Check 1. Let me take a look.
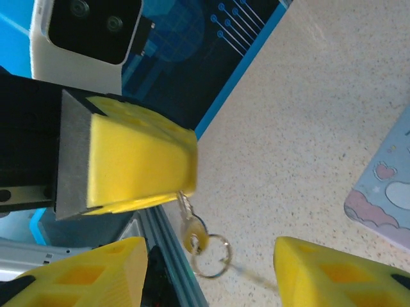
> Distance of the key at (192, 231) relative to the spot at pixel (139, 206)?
around 3.9 cm
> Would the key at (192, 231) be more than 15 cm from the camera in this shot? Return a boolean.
false
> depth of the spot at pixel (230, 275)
around 38.0 cm
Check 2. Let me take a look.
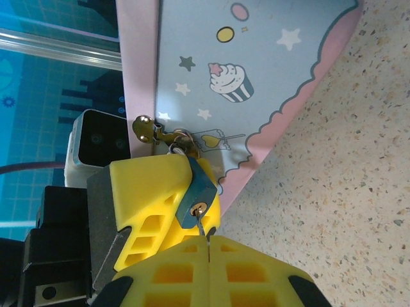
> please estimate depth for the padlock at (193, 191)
around 10.8 cm
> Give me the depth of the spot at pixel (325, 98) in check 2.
around 17.7 cm
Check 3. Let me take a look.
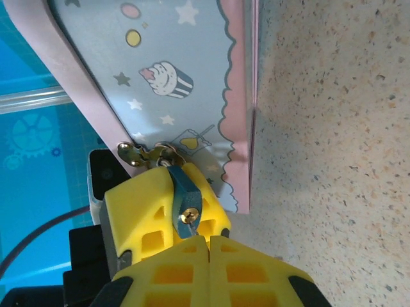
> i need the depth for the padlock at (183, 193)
around 10.1 cm
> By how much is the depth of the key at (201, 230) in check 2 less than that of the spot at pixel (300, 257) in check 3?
11.0 cm
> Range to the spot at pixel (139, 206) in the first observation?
around 11.6 cm
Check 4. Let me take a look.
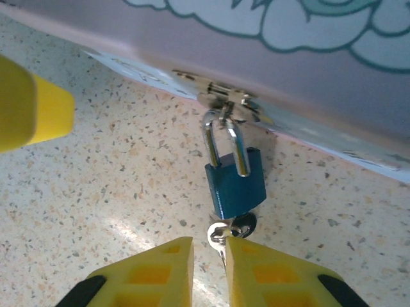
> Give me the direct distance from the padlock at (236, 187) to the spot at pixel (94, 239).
around 9.2 cm
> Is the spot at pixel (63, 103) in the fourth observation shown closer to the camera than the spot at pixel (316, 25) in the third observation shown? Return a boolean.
true
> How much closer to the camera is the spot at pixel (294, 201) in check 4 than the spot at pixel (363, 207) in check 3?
2.3 cm
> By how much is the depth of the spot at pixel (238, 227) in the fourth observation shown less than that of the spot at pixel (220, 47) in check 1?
59.6 cm
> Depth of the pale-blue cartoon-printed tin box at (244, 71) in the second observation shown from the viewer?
around 8.6 cm
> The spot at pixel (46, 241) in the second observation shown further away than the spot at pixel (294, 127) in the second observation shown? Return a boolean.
false
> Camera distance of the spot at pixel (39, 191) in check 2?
around 67.7 cm
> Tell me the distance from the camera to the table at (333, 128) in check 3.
around 15.0 cm
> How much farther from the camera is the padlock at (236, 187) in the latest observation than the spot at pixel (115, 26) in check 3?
3.4 cm
